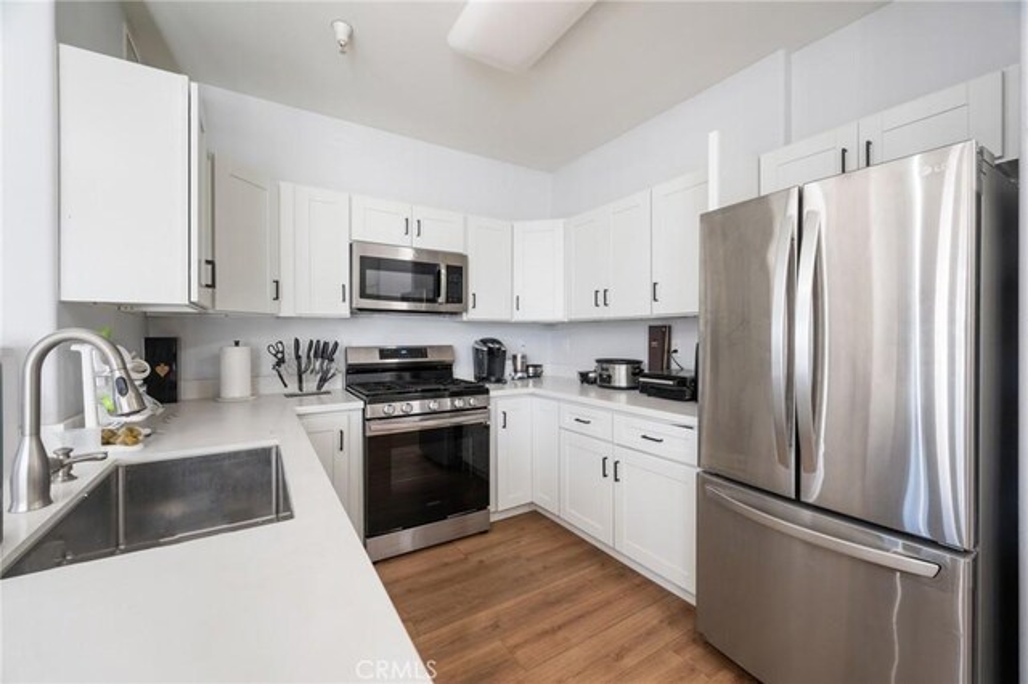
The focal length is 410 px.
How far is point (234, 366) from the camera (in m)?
2.355
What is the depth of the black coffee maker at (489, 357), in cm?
324.4
